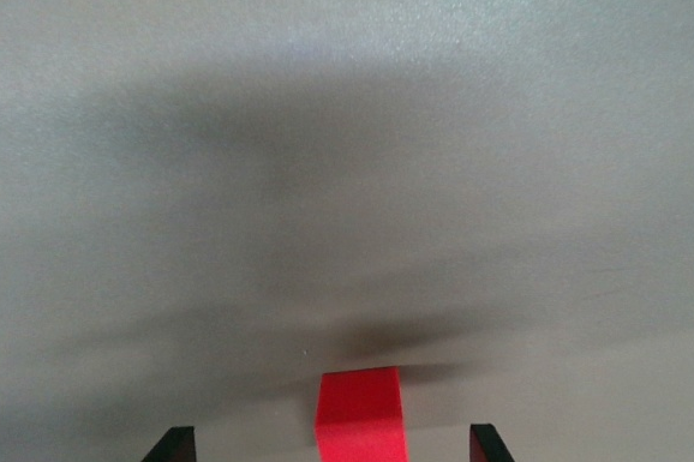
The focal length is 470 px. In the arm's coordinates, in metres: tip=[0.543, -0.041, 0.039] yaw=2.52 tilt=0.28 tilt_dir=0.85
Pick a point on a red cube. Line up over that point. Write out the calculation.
Red cube: at (359, 418)
Going straight down, the gripper lands at: (341, 356)
Offset right in the image ≈ 0.008 m
Offset up in the image ≈ -0.009 m
Image right, in the arm's axes = (cos(yaw), sin(yaw)) = (cos(2.52), sin(2.52)) = (-0.813, 0.582)
Image up, in the arm's axes = (-sin(yaw), cos(yaw)) = (-0.582, -0.813)
Move = offset right × image right + offset up × image up = 0.008 × (-0.813, 0.582) + (-0.009) × (-0.582, -0.813) = (-0.001, 0.012) m
Target = tip + move = (0.543, -0.041) + (-0.001, 0.012) = (0.542, -0.029) m
Length of the move = √((-0.001)² + 0.012²) = 0.012 m
Lined up already (within 0.02 m)? 0.012 < 0.02, so yes
